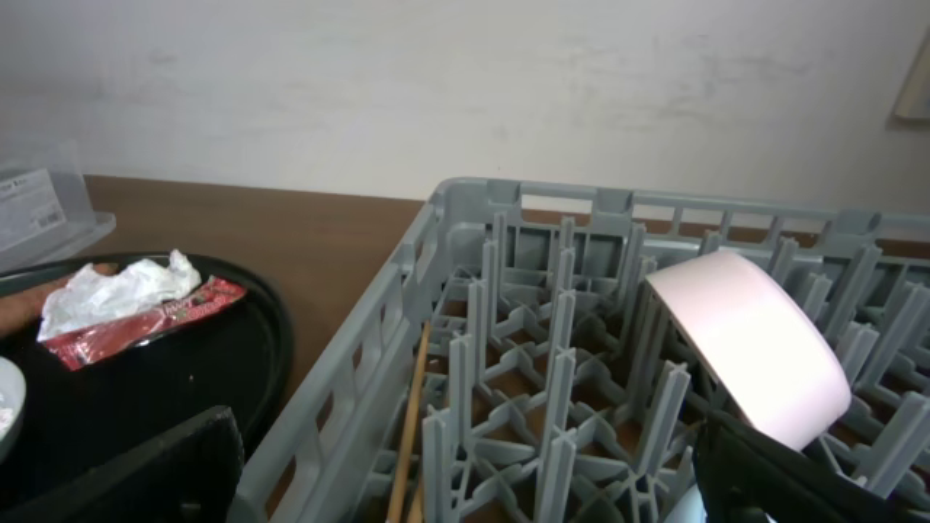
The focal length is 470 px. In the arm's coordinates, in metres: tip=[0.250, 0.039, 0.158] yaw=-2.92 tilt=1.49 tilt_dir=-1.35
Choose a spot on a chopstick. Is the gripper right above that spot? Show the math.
Chopstick: pixel (404, 455)
Going straight down, the gripper lands: below the image
Error right in the image: about -0.032 m
Error up in the image: about 0.114 m
Image right, in the arm's axes = (cos(yaw), sin(yaw)) = (cos(-2.92), sin(-2.92)) = (-0.976, -0.220)
Image up, in the arm's axes = (-sin(yaw), cos(yaw)) = (0.220, -0.976)
Move = error right * image right + error up * image up = -0.032 * (-0.976, -0.220) + 0.114 * (0.220, -0.976) = (0.056, -0.104) m
Goal = tip + move = (0.250, 0.039) + (0.056, -0.104) = (0.306, -0.065) m
Distance to move = sqrt(0.056^2 + (-0.104)^2) = 0.118 m
Lined up (within 0.02 m)? 0.118 >= 0.02, so no
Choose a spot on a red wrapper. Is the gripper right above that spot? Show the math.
Red wrapper: pixel (102, 340)
Going straight down, the gripper lands: below the image
Error right in the image: about -0.275 m
Error up in the image: about 0.215 m
Image right, in the arm's axes = (cos(yaw), sin(yaw)) = (cos(-2.92), sin(-2.92)) = (-0.976, -0.220)
Image up, in the arm's axes = (-sin(yaw), cos(yaw)) = (0.220, -0.976)
Move = error right * image right + error up * image up = -0.275 * (-0.976, -0.220) + 0.215 * (0.220, -0.976) = (0.316, -0.149) m
Goal = tip + move = (0.250, 0.039) + (0.316, -0.149) = (0.566, -0.110) m
Distance to move = sqrt(0.316^2 + (-0.149)^2) = 0.349 m
Lined up (within 0.02 m)? 0.349 >= 0.02, so no
